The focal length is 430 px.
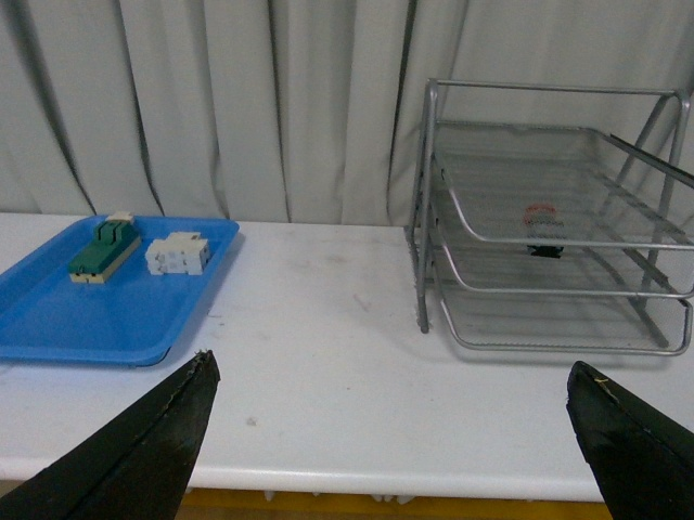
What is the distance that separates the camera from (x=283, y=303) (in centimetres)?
55.8

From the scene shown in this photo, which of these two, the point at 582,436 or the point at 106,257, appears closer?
the point at 582,436

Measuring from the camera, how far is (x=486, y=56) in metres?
0.589

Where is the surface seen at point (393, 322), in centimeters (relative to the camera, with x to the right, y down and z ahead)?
(5.6, 6.8, 52.6)

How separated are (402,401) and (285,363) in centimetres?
13.1

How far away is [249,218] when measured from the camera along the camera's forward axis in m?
0.741

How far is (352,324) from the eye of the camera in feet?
1.713

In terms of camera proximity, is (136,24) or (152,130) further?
(152,130)

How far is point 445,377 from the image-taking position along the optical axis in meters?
0.450

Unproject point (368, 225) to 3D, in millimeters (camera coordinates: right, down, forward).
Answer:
(37, -70, 744)

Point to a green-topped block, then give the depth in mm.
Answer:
(104, 250), 626 mm

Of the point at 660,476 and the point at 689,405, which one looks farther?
the point at 689,405

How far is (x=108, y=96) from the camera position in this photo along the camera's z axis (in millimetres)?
638

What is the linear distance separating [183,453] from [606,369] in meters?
0.498

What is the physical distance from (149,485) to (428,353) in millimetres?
429

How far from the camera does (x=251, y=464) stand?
362mm

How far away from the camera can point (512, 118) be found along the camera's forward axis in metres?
0.634

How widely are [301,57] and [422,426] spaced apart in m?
0.494
